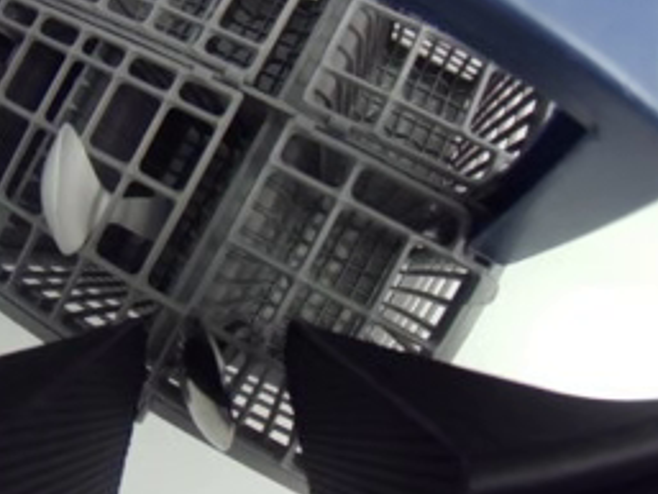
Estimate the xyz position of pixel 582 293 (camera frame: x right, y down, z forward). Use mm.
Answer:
(114, 22, 243)

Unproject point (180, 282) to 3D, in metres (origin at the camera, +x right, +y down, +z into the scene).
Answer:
(-0.032, 0.008, 0.123)

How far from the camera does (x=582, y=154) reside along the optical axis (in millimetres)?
52

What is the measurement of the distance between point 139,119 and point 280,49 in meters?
0.037

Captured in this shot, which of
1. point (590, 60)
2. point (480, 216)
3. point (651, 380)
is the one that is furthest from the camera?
point (651, 380)

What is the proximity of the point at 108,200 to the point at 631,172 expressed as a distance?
0.356 feet

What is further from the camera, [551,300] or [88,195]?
[551,300]

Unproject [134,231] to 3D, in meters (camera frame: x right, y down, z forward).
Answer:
(-0.045, -0.003, 0.131)

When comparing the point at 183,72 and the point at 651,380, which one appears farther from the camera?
the point at 651,380

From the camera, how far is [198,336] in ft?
0.394

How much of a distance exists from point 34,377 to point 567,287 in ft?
0.749

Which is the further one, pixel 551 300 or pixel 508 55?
pixel 551 300

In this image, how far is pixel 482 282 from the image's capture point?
0.396 feet

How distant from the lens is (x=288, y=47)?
0.130 metres

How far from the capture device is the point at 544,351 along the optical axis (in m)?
0.242

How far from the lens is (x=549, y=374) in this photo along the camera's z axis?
0.792ft

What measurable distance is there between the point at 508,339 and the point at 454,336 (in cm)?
13.3

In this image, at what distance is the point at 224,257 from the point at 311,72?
0.045m

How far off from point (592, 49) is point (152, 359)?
11.0 centimetres

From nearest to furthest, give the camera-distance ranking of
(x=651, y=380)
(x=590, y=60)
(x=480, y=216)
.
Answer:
(x=590, y=60), (x=480, y=216), (x=651, y=380)

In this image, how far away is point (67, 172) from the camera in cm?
10.7

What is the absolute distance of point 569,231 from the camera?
7.9cm

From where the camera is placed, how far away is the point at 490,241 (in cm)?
11.0
